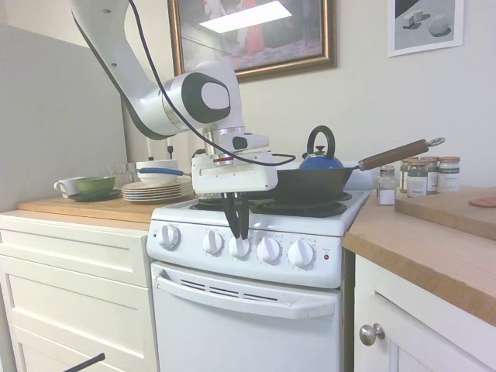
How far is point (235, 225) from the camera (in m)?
0.634
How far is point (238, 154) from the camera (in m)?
0.575
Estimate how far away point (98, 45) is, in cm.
48.0
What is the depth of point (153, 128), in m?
0.555
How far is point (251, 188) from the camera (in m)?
0.584
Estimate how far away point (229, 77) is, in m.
0.577
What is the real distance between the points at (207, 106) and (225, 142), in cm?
9.1
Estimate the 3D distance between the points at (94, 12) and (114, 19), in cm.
3.3
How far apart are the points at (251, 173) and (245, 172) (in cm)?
1.4
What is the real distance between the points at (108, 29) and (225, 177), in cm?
31.5
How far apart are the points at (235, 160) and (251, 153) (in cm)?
4.4
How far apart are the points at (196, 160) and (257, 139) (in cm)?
16.2
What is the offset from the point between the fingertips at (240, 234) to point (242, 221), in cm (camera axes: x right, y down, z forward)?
0.5, -2.9, -1.5
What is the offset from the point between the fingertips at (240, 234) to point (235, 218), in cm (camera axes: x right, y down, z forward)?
-1.1, -3.5, -0.7
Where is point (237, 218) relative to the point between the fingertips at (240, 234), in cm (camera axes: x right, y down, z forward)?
-0.6, -3.6, -1.7
